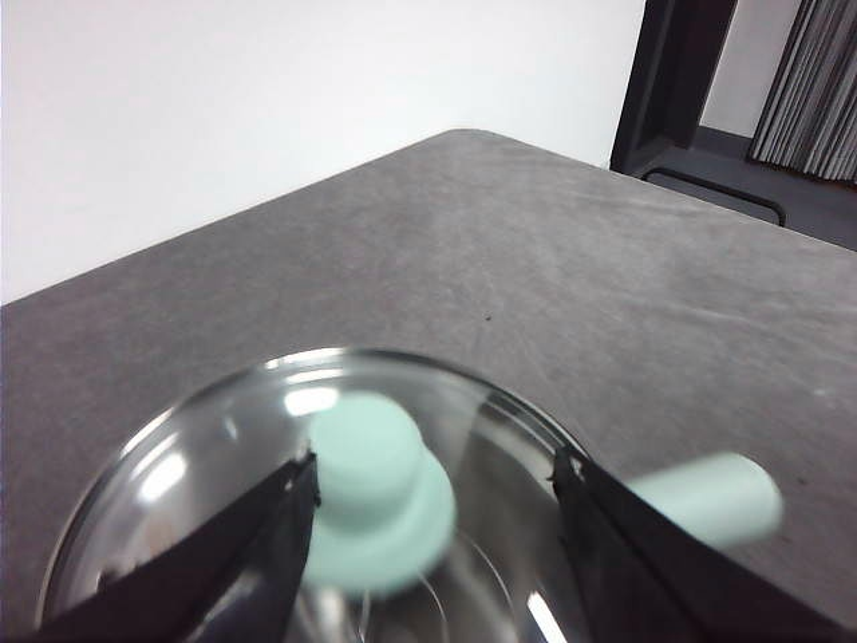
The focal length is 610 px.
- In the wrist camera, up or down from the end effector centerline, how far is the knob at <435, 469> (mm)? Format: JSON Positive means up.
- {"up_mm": -27}
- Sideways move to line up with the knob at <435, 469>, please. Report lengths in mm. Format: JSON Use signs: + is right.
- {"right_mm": -2}
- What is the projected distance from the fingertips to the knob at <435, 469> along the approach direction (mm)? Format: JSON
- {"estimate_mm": 39}
